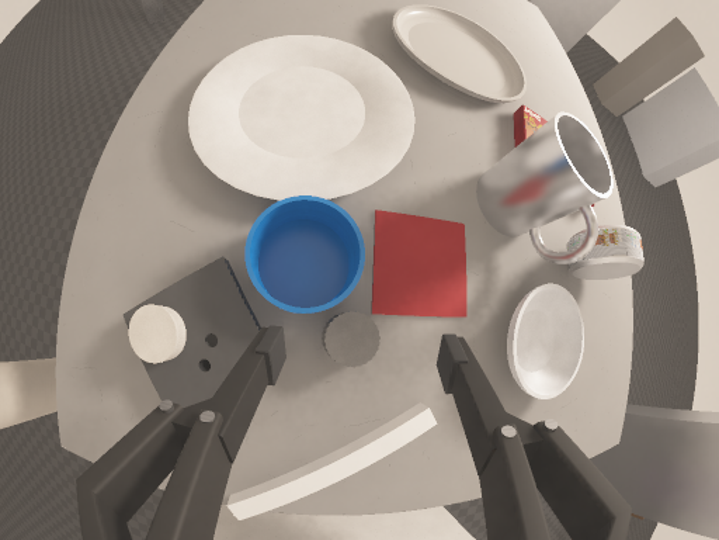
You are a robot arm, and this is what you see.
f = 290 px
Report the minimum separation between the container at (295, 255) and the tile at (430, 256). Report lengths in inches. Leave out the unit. 0.6
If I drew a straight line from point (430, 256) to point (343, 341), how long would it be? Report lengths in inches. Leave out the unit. 3.7
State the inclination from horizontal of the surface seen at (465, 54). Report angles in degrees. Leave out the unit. 0
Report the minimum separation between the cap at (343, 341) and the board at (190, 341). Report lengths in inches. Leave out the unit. 1.2
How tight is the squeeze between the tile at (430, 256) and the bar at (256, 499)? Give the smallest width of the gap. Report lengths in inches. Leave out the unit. 2.6
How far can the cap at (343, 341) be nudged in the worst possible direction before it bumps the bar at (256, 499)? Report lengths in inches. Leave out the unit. 2.1
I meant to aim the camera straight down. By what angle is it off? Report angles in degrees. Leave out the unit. 16
